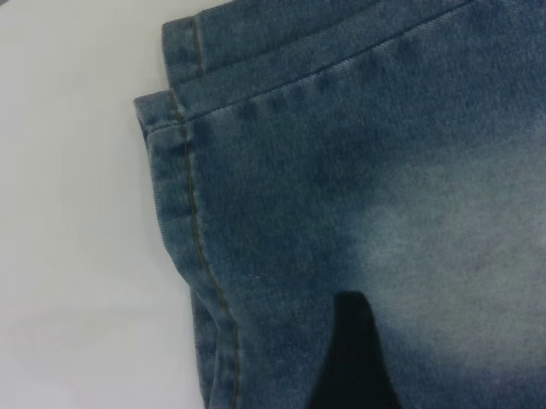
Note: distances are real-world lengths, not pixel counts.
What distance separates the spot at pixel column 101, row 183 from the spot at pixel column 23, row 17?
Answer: 9.0 centimeters
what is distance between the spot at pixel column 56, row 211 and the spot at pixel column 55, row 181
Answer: 1.4 centimeters
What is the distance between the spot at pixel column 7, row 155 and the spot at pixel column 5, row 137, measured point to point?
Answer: 0.8 centimeters
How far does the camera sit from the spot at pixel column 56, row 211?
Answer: 23.3 centimeters
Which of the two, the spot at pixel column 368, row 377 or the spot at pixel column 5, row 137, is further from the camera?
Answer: The spot at pixel column 5, row 137
